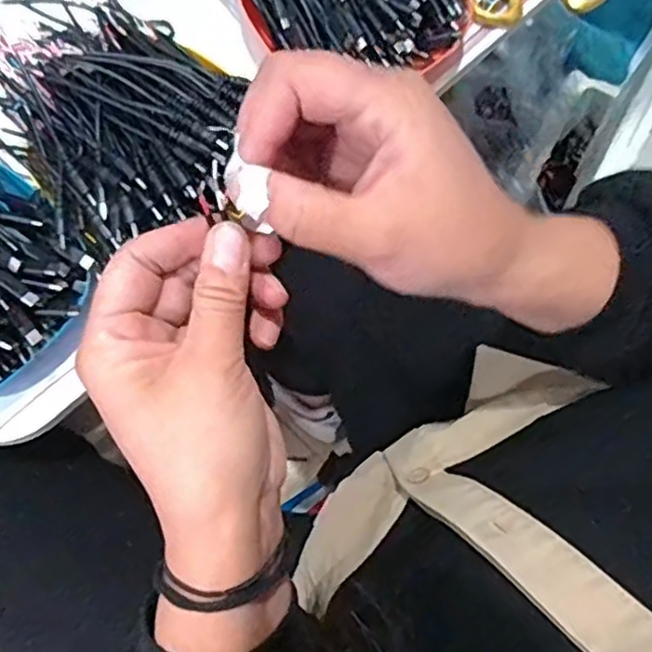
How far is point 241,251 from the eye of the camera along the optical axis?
0.27 meters

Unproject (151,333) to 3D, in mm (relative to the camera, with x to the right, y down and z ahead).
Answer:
(-67, 3, 263)

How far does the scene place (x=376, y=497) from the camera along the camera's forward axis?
38.7 centimetres

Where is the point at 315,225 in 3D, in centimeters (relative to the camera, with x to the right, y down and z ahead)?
(-0.4, -3.5, 24.6)

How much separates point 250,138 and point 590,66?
81.3 centimetres

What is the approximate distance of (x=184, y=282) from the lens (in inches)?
11.00

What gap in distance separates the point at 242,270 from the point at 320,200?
4.2cm

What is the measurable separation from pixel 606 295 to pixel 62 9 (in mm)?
370

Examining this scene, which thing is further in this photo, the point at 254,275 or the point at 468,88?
the point at 468,88

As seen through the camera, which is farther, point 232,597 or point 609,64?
point 609,64

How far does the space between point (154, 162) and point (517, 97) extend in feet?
1.98

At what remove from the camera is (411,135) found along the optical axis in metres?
0.25

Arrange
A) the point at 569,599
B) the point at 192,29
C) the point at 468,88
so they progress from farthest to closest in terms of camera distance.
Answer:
the point at 468,88
the point at 192,29
the point at 569,599

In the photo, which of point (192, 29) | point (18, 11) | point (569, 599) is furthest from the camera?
point (192, 29)

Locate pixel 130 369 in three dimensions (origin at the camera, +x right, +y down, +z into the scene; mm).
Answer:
(-71, 16, 248)

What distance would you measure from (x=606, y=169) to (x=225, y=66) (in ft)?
1.29

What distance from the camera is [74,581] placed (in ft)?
1.52

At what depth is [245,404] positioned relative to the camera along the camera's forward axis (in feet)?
0.82

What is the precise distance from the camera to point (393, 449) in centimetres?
41.1

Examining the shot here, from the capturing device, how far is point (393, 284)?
26.6cm

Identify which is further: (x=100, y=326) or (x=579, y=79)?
(x=579, y=79)

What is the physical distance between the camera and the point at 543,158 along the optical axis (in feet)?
2.92

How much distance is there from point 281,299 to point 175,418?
0.07 m
